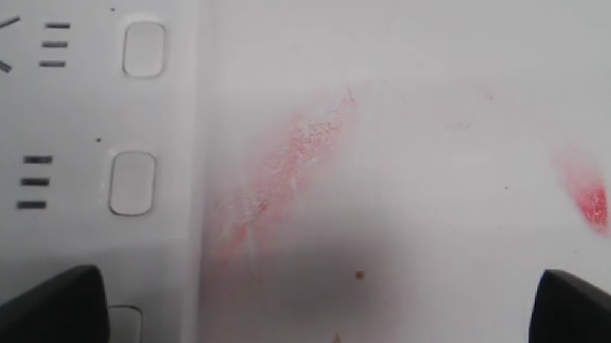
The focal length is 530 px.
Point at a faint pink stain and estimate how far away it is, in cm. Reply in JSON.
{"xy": [582, 175], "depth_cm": 19.0}
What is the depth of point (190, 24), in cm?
16.4
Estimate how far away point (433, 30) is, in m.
0.202
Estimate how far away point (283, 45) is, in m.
0.195
